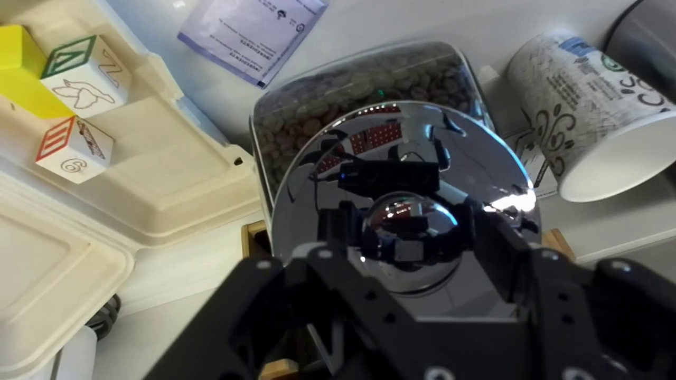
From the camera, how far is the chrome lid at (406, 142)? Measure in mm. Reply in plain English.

The range from the camera to the chrome lid at (406, 142) is 178 mm.

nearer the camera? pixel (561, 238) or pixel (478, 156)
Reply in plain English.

Comparing how far pixel (561, 238) and pixel (478, 156) are from the camera, the nearer is pixel (478, 156).

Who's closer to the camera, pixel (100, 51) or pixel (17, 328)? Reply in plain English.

Weighing pixel (100, 51) against pixel (17, 328) for camera distance, the nearer is pixel (100, 51).

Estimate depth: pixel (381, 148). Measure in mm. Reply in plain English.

In this image, the depth of pixel (381, 148) is roughly 179 mm.

